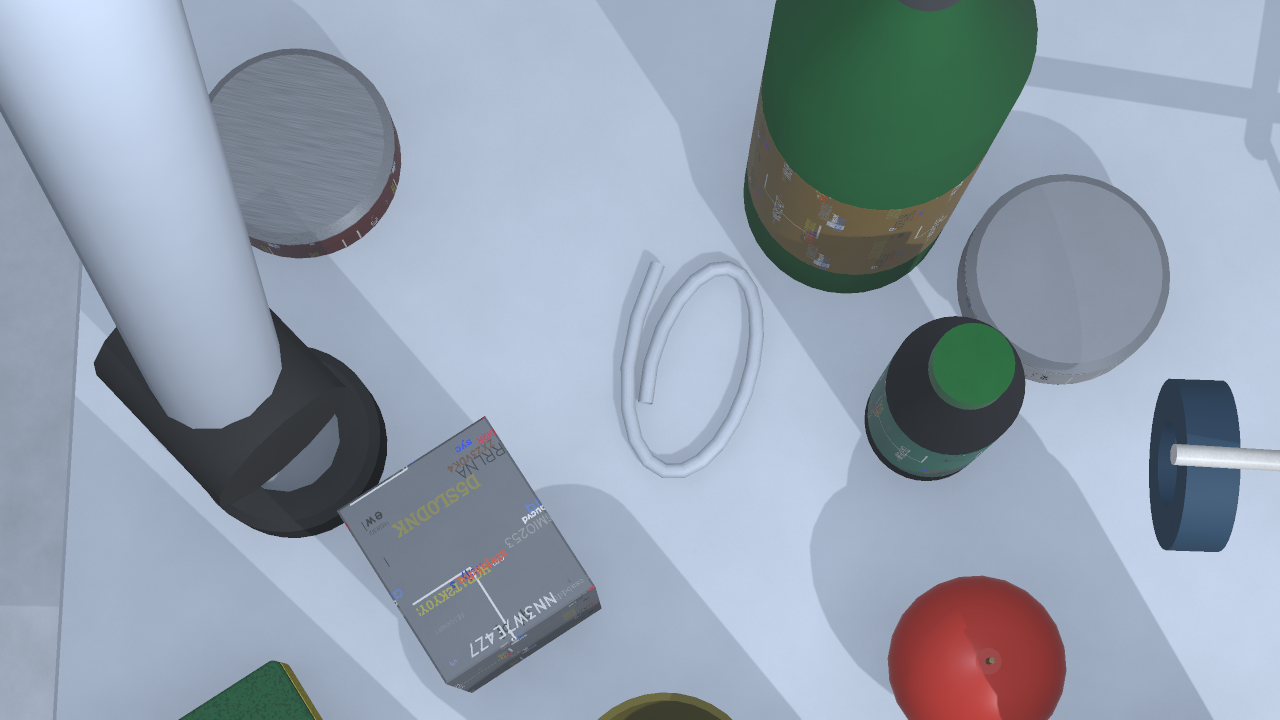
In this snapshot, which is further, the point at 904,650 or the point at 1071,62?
the point at 1071,62

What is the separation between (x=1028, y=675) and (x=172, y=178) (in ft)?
1.563

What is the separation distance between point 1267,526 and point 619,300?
290 mm

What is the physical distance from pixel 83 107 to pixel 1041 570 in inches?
23.11

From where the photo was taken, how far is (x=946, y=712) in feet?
2.972

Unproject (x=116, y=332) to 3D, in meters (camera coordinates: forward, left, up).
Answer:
(0.781, 0.177, 0.009)

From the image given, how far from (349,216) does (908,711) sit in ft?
1.003

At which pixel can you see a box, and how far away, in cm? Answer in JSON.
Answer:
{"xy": [471, 558], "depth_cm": 84.2}

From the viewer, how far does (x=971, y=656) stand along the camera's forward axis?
90.1cm

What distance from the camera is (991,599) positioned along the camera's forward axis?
913mm

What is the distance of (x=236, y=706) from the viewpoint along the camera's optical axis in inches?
36.71

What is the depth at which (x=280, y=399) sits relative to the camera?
77.6cm

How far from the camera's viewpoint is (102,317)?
991 millimetres

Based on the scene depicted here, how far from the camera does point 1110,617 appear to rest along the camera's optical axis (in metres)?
0.969

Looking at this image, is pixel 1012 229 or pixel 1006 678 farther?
pixel 1012 229

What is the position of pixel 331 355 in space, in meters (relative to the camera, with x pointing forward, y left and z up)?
(0.988, 0.132, 0.002)

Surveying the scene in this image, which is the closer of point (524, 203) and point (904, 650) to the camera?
point (904, 650)

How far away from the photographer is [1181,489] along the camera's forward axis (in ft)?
2.722
